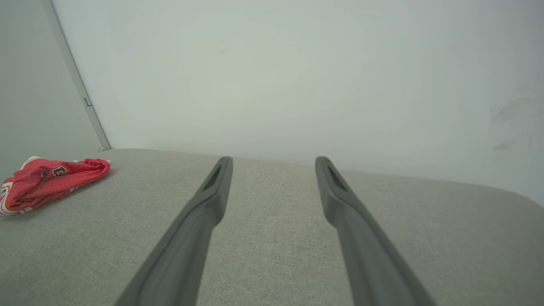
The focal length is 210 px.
Prompt: How far does the camera sit from pixel <437, 177>? Measure in metres. Leave out the unit.
Response: 0.573

Prompt: Pixel <437, 201> is how far from the camera? Measure in metres. Leave out the unit.
Response: 0.354

Prompt: Estimate the distance between the camera and pixel <476, 253>. Measure in metres. Leave out the unit.
Response: 0.256

Prompt: Let me check the distance from pixel <387, 145> to pixel <437, 201>. Measure in metres. Leave out the unit.
Response: 0.251

